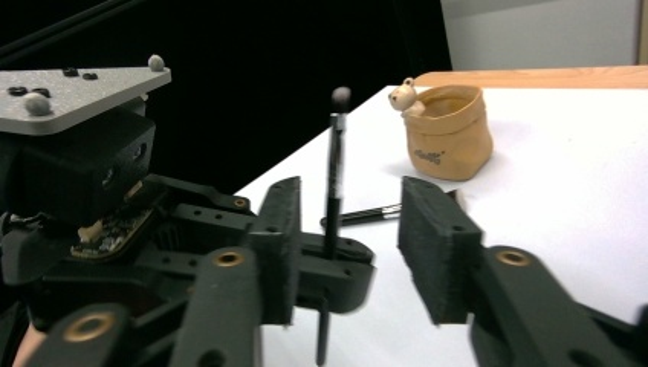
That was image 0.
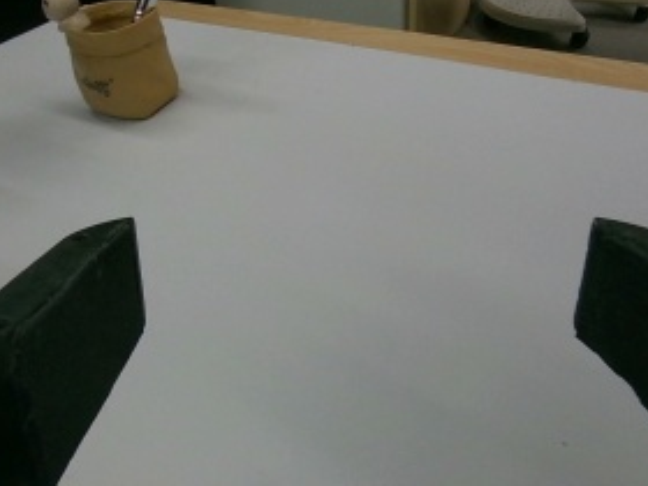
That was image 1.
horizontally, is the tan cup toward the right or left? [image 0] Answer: Right
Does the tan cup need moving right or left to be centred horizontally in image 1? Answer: Right
